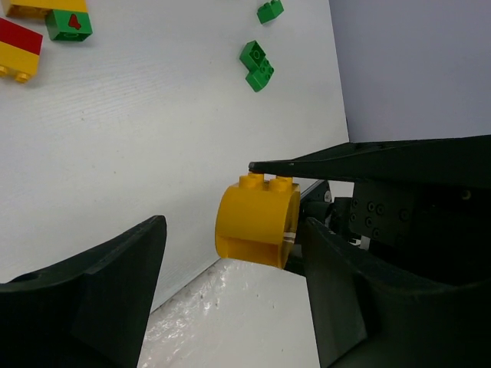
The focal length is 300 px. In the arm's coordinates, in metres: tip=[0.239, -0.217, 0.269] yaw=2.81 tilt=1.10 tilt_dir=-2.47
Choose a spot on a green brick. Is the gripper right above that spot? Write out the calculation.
Green brick: at (67, 26)
Spot straight below the gripper: (231, 222)
Gap right in the image ≈ -0.014 m
Gap up in the image ≈ 0.166 m
Image right, in the arm's axes = (cos(yaw), sin(yaw)) = (cos(2.81), sin(2.81)) = (-0.946, 0.326)
Image up, in the arm's axes = (-sin(yaw), cos(yaw)) = (-0.326, -0.946)
Move = gap right · image right + gap up · image up = -0.014 · (-0.946, 0.326) + 0.166 · (-0.326, -0.946) = (-0.041, -0.162) m
Target = tip + move = (0.239, -0.217) + (-0.041, -0.162) = (0.198, -0.379) m
Distance to move = √((-0.041)² + (-0.162)²) = 0.167 m
Lined up (within 0.02 m)? 0.167 ≥ 0.02, so no
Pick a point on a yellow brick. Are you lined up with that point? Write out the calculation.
Yellow brick: at (18, 60)
Spot straight below the gripper: (231, 222)
Gap right in the image ≈ -0.051 m
Gap up in the image ≈ 0.123 m
Image right, in the arm's axes = (cos(yaw), sin(yaw)) = (cos(2.81), sin(2.81)) = (-0.946, 0.326)
Image up, in the arm's axes = (-sin(yaw), cos(yaw)) = (-0.326, -0.946)
Move = gap right · image right + gap up · image up = -0.051 · (-0.946, 0.326) + 0.123 · (-0.326, -0.946) = (0.008, -0.133) m
Target = tip + move = (0.239, -0.217) + (0.008, -0.133) = (0.247, -0.350) m
Distance to move = √(0.008² + (-0.133)²) = 0.133 m
Lined up (within 0.02 m)? 0.133 ≥ 0.02, so no
